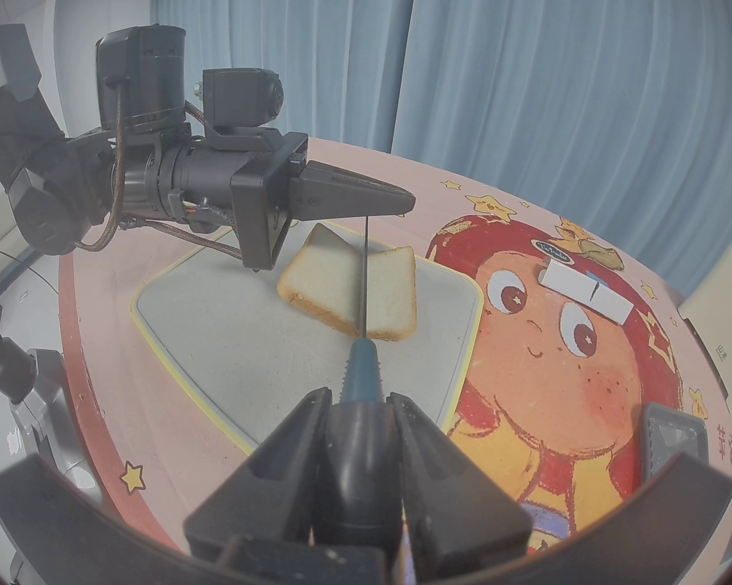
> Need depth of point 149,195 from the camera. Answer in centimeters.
9.7
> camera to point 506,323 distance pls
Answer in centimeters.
17.6
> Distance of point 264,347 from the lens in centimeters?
14.4
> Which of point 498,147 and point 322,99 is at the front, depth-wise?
point 498,147
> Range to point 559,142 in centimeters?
55.4
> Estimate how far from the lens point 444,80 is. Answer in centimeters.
62.1
